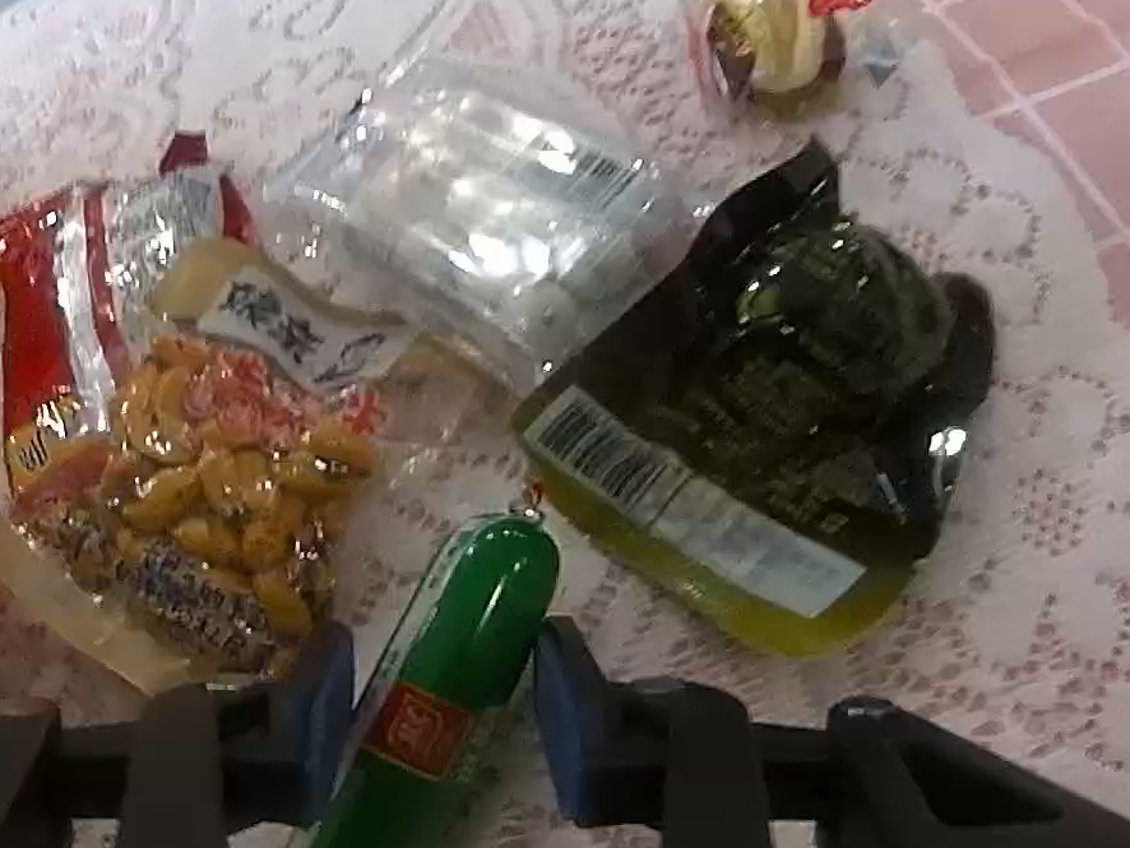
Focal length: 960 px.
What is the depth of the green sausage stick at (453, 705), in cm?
13.8
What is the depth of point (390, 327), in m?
0.218
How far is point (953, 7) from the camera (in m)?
0.217
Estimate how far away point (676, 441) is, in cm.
16.7
